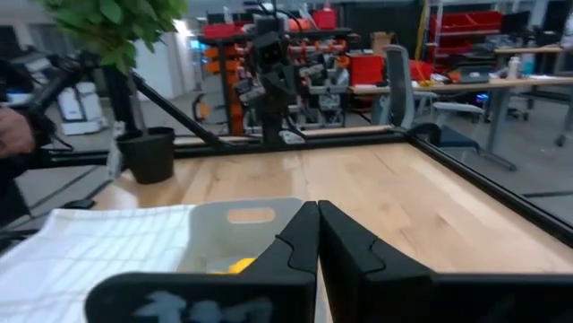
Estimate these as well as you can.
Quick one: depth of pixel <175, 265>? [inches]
Pixel <175, 265> sits about 12.8 inches away.

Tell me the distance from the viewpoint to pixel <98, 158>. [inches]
It's roughly 27.1 inches from the lens.

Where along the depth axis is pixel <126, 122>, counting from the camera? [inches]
Maybe 25.8 inches.

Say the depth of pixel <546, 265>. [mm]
Approximately 322 millimetres.

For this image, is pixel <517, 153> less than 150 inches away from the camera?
yes

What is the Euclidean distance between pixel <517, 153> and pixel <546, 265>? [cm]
It's about 305.2 centimetres.

